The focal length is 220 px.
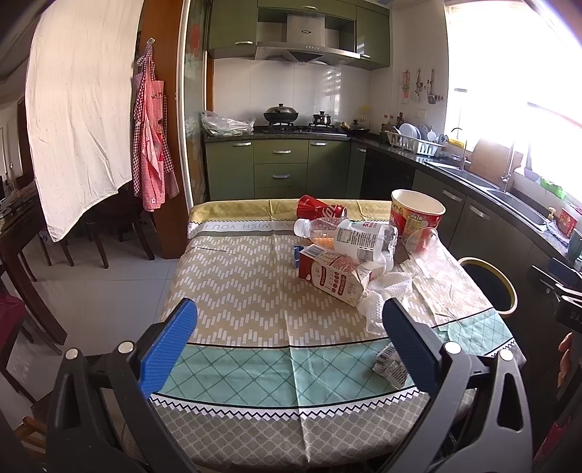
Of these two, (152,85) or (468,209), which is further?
(152,85)

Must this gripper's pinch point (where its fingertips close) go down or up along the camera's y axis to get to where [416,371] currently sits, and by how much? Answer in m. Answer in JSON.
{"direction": "down", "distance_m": 0.018}

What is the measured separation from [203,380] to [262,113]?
7.586ft

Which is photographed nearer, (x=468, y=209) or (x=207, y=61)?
(x=468, y=209)

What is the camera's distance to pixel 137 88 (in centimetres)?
83.1

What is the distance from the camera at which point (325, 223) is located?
0.383 meters

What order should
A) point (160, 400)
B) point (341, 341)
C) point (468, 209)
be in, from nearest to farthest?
point (160, 400) < point (341, 341) < point (468, 209)

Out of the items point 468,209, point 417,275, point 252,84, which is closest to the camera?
point 417,275

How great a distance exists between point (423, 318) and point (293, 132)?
1796 mm

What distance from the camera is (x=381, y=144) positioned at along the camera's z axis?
5.057 feet

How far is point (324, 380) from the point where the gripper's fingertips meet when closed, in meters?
0.164

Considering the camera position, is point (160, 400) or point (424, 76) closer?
point (160, 400)

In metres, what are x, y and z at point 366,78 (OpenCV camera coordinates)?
(0.870, -1.805, 1.937)

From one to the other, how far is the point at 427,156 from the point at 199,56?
74.44 inches

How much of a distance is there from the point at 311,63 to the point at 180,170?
5.830ft

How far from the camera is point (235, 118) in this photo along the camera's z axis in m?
1.996

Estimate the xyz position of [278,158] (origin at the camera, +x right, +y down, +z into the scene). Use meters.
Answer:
(-0.087, -0.677, 1.806)

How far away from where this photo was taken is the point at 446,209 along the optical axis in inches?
35.43

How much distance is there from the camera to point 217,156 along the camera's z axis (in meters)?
1.700

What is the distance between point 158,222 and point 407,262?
1.477 meters

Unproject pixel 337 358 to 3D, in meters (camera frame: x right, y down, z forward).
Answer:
(0.060, 0.150, 0.248)

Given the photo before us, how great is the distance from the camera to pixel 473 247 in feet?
2.445

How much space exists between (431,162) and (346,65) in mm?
1626

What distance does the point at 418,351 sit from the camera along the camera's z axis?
0.226 ft

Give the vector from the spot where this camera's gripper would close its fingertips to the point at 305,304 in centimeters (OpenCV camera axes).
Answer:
(2.6, 6.4, 19.6)

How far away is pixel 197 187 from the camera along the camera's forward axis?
4.973 ft

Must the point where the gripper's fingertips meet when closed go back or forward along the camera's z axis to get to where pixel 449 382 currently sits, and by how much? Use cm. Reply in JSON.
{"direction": "back", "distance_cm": 8.5}
